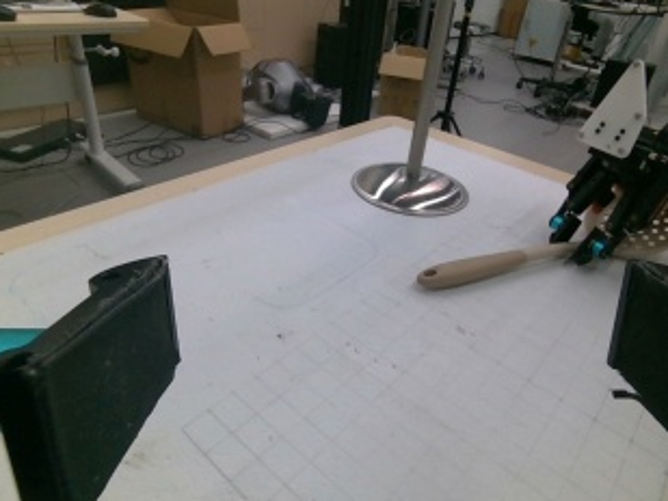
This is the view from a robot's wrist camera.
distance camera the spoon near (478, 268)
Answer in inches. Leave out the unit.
17.2
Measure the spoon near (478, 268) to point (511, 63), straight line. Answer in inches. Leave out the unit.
204.8
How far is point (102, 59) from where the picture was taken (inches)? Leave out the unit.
94.9
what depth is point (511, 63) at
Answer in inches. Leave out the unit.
193.3
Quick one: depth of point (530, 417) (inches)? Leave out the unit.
12.5
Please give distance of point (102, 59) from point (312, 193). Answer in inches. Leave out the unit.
92.5
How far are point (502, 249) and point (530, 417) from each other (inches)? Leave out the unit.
8.8
